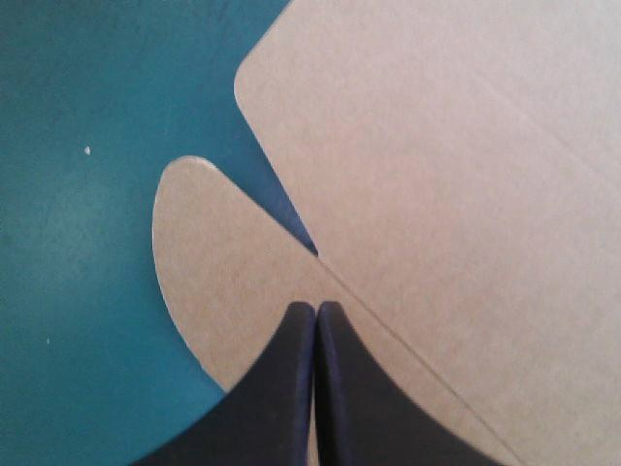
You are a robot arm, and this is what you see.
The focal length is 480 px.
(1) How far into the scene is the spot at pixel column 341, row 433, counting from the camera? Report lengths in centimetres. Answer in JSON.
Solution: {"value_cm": 6.7}
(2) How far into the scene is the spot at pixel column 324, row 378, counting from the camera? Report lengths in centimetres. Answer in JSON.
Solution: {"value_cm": 9.0}
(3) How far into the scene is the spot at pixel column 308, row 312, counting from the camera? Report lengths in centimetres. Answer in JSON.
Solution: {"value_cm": 11.1}
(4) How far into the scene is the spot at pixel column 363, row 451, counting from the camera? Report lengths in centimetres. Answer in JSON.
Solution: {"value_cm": 6.2}
